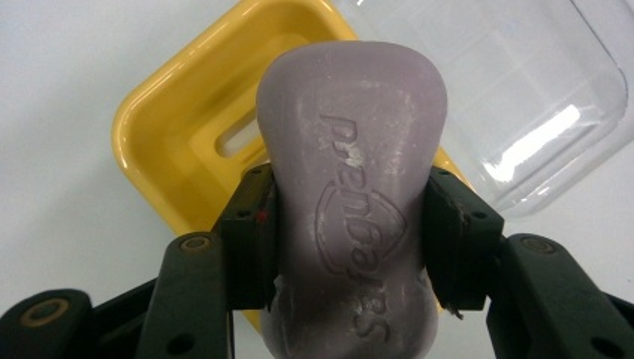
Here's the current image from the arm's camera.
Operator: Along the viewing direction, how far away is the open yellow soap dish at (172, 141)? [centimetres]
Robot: 12.9
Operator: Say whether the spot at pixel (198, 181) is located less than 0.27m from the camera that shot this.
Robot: Yes
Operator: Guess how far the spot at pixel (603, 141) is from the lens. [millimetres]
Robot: 148
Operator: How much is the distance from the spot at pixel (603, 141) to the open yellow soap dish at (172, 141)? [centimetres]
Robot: 19.0
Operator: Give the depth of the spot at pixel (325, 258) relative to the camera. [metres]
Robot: 0.074
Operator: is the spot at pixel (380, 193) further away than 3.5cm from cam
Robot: Yes
